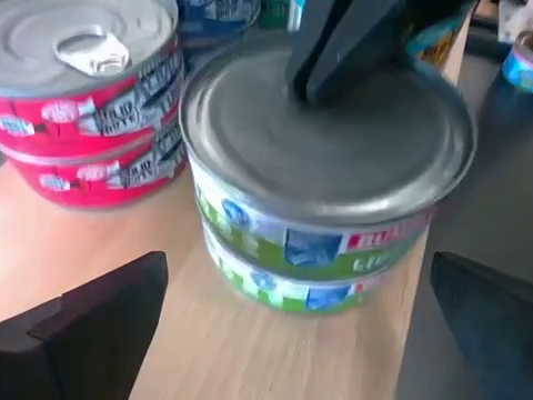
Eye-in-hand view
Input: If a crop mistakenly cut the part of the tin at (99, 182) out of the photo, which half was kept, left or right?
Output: right
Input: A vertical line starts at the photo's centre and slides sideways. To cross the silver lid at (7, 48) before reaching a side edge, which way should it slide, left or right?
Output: left
